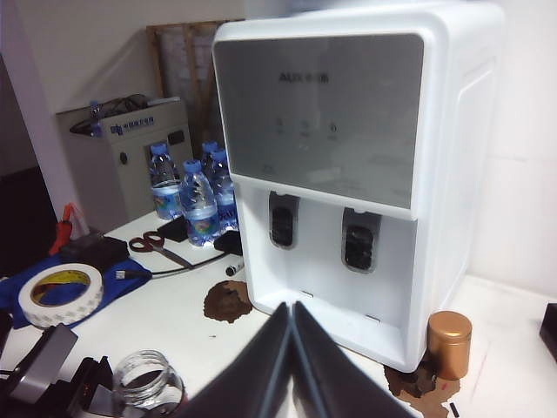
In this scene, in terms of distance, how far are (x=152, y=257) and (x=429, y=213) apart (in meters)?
0.540

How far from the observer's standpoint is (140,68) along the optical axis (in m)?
2.302

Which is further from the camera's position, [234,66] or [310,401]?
[234,66]

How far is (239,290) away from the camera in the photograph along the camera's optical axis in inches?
25.03

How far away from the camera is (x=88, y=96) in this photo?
2.076 meters

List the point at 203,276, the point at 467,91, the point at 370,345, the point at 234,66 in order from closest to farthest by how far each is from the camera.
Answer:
the point at 467,91 → the point at 234,66 → the point at 370,345 → the point at 203,276

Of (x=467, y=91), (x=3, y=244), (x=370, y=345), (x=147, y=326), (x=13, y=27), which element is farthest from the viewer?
(x=3, y=244)

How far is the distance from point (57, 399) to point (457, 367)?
1.386ft

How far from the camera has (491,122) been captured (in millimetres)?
525

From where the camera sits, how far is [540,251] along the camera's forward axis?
0.560m

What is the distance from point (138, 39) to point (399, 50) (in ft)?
7.554

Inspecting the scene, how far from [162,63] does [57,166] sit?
82.4 cm

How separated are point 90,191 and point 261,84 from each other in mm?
1920

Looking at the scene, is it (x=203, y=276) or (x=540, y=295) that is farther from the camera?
(x=203, y=276)

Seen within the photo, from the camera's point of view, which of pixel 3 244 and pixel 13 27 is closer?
pixel 13 27

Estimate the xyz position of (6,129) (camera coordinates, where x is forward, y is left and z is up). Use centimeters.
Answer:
(326.6, 227.9, 64.9)

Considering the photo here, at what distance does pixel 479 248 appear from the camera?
60.8 cm

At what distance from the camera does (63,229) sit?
2.177 metres

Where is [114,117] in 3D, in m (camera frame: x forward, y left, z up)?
(1.756, 0.746, 0.402)

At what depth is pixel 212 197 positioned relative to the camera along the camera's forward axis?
0.755 metres

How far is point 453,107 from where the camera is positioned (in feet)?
1.170

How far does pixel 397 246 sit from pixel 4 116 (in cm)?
376.5

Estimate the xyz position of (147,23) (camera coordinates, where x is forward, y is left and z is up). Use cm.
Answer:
(228.6, 78.0, 106.3)
